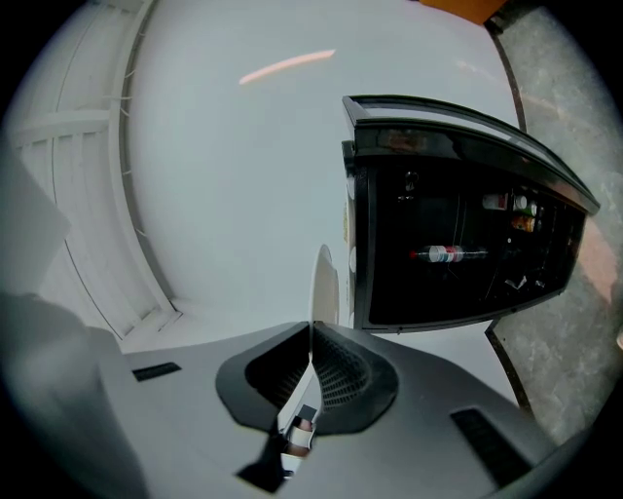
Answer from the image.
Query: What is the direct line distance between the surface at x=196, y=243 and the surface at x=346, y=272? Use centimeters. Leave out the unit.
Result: 89.2
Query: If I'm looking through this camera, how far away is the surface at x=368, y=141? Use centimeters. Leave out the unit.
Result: 14.2
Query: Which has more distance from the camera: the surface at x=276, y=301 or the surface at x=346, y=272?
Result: surface at x=276, y=301
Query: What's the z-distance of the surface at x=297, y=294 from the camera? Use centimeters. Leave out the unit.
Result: 73.8
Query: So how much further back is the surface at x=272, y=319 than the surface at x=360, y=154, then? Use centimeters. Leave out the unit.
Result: 69.1
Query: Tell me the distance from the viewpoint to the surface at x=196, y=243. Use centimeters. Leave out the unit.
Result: 77.0
